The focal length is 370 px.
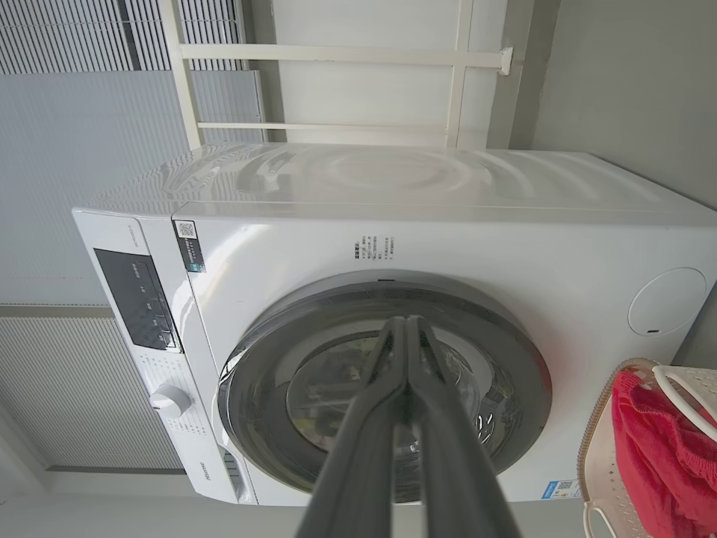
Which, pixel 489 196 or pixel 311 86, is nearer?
pixel 489 196

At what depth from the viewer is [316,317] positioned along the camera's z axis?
405 millimetres

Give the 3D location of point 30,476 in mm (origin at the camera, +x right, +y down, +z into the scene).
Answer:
(-1549, 980, 1814)

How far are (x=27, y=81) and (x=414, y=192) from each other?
3.973 ft

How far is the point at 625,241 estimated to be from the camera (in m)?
0.371

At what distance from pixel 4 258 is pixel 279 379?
139.8cm

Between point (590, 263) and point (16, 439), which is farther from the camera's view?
point (16, 439)

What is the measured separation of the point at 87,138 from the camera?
1.109 meters

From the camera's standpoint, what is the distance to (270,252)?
1.371ft

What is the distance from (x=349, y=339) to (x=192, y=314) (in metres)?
0.200

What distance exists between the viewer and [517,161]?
565 mm

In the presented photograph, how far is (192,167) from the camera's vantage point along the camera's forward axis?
0.561 metres

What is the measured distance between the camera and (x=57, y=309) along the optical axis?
1422 millimetres

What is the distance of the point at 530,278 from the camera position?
406 millimetres

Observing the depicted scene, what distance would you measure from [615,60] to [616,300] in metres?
0.477

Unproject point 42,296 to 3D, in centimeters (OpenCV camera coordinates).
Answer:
(-113.4, 9.8, 140.3)

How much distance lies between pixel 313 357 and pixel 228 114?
2.757 ft

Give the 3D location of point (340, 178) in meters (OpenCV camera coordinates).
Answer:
(-0.023, -0.124, 0.504)

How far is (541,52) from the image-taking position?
79.6 centimetres

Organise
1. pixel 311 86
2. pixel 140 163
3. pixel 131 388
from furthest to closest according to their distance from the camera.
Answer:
pixel 131 388, pixel 140 163, pixel 311 86

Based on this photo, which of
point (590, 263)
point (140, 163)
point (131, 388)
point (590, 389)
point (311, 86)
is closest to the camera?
point (590, 263)

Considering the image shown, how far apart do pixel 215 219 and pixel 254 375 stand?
197mm
